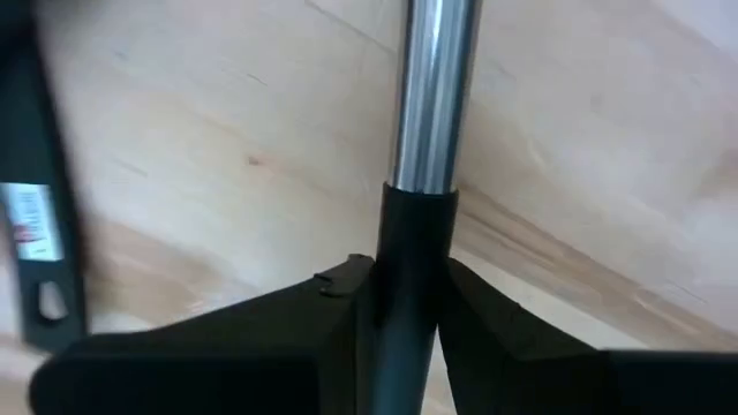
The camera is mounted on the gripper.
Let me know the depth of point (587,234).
Estimated at 12.9 centimeters.
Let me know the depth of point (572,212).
Estimated at 12.6 centimeters.
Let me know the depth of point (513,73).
Estimated at 10.9 centimeters.
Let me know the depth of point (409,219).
Estimated at 8.7 centimeters.
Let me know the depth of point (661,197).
Estimated at 12.2 centimeters.
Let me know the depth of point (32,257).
Estimated at 13.5 centimeters.
